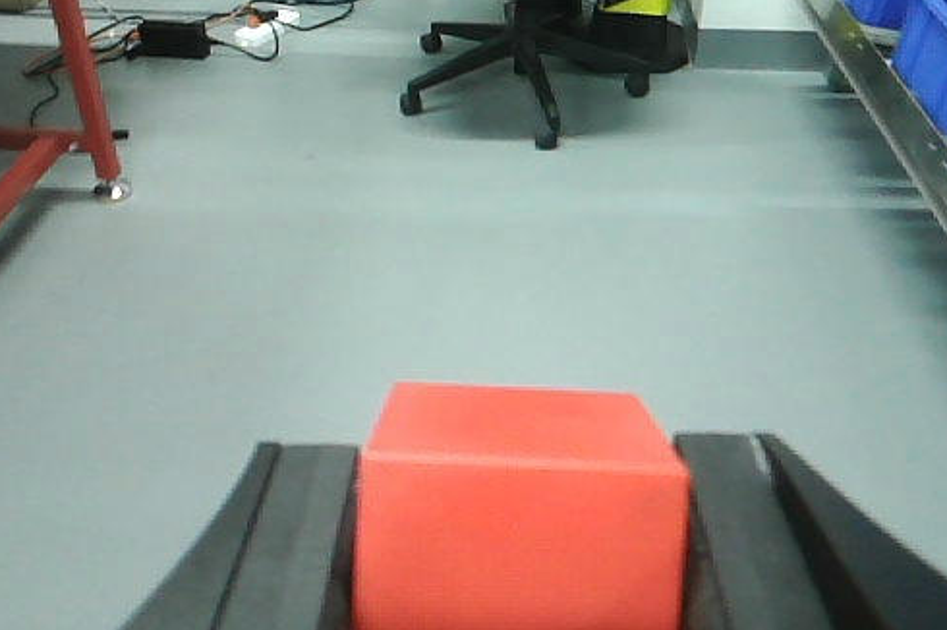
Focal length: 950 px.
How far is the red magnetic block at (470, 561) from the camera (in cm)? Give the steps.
Actual size ≈ 3.2 cm
Endpoints: (356, 560), (683, 564)
Size in the image = √((683 − 356)² + (564 − 560)²) = 327 px
Depth = focal length × actual size / size in the image = 950 × 3.2 / 327 = 9.3 cm
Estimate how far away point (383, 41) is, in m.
2.708
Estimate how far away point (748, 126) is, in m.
2.281
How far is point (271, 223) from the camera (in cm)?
192.5
